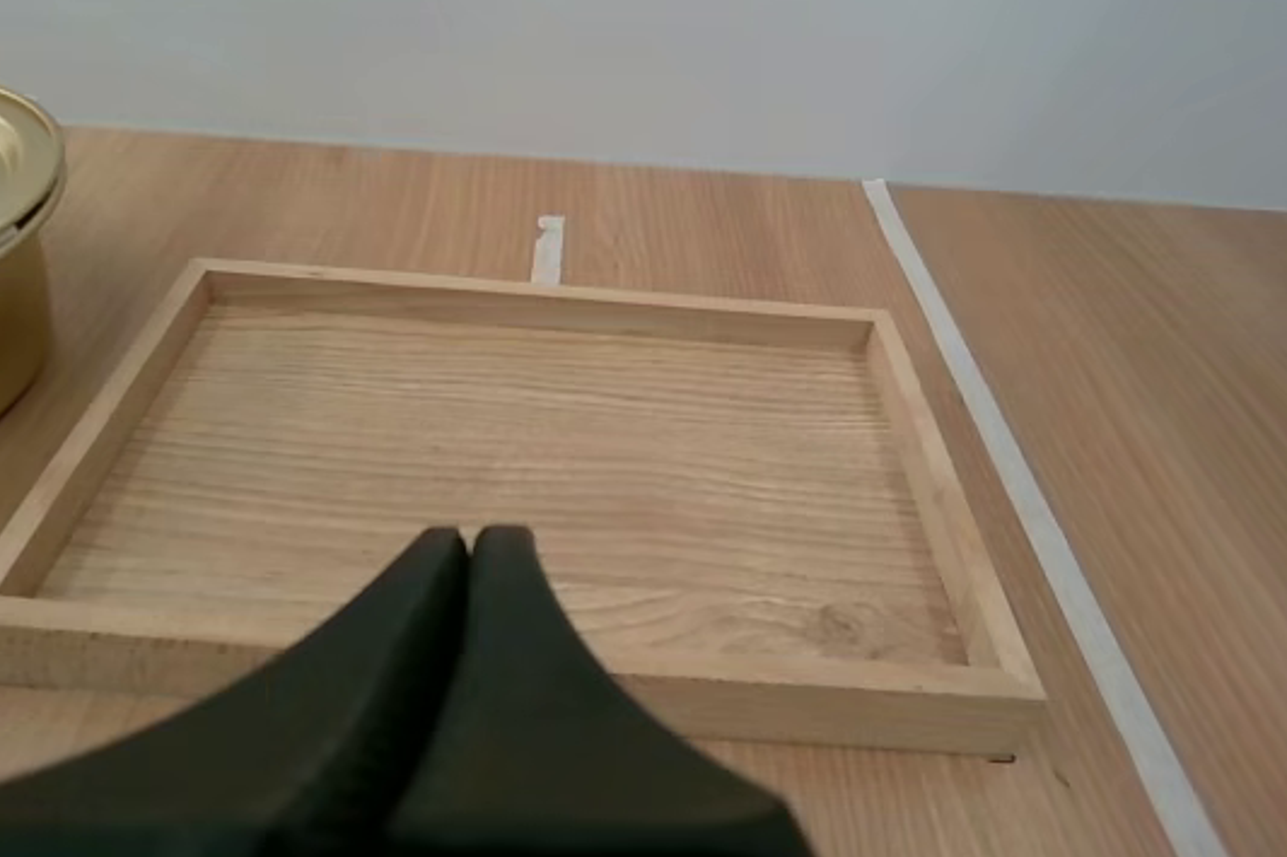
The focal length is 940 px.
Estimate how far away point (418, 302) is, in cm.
34.2
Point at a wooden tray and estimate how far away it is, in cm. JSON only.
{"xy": [728, 469], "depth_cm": 29.5}
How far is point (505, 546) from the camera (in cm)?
11.2
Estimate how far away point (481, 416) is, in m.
0.31
